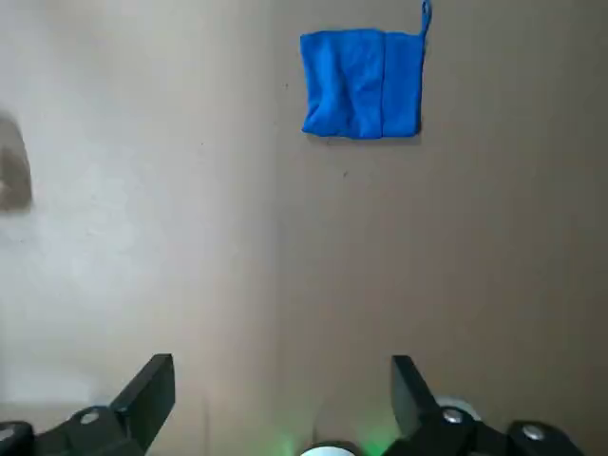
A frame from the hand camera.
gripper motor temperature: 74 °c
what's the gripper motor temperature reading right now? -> the gripper motor temperature reads 74 °c.
distance from camera to the cloth located at (363, 84)? Tell me briefly. -> Maybe 529 mm.
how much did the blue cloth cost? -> i can't tell the cloth's price from a photo.
If I drew a straight line from the surface at (581, 116) to the surface at (271, 401), how long would it be? Answer in a sentence. -> It's about 688 mm.
Looking from the camera, how much further away is the surface at (31, 404) than the surface at (522, 255)? Answer in a sentence. -> It's 91 mm deeper.
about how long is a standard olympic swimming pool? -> 50 metres
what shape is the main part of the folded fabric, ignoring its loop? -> roughly a rectangle
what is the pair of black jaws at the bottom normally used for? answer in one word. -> gripping
From the surface at (522, 255), how far is the cloth located at (363, 84)? Tell me briefly. -> About 375 mm, straight-line.
